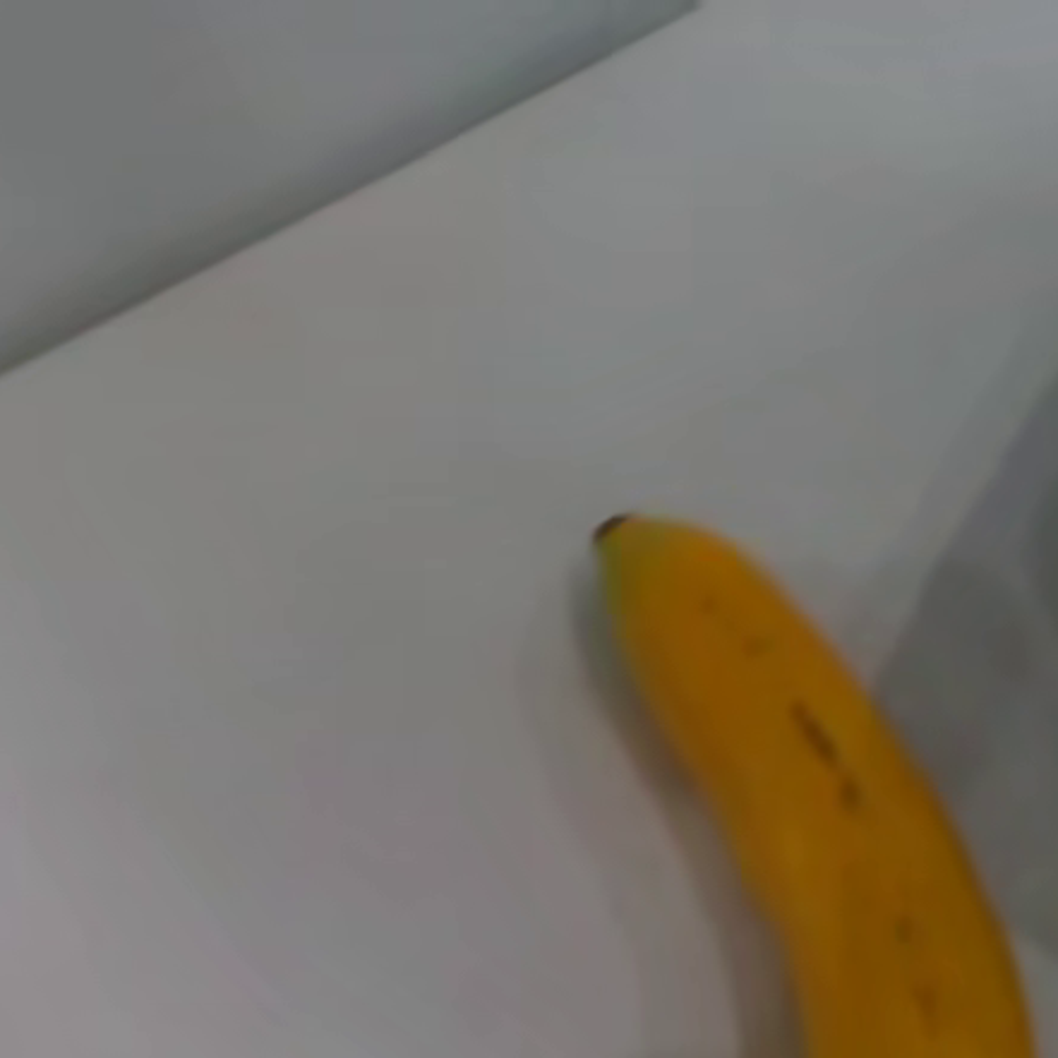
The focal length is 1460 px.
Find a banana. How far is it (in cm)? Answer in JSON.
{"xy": [828, 840], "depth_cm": 25.2}
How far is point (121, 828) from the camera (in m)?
0.284
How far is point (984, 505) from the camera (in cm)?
35.6
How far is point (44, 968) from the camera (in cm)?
26.5
